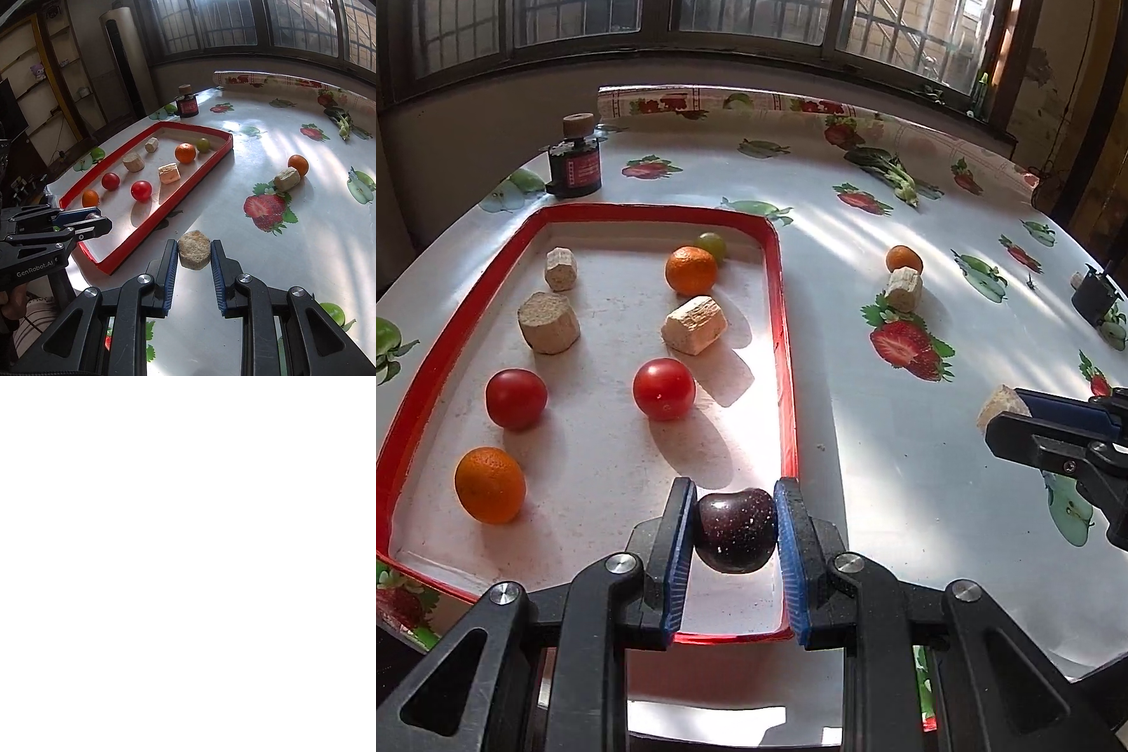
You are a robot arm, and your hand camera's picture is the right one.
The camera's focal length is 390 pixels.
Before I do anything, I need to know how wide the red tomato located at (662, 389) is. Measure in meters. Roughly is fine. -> 0.03 m.
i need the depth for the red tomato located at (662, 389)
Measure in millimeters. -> 187 mm.
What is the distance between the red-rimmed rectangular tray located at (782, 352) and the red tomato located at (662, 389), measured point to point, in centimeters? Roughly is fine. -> 7 cm.
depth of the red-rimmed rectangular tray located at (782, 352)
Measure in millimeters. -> 214 mm.
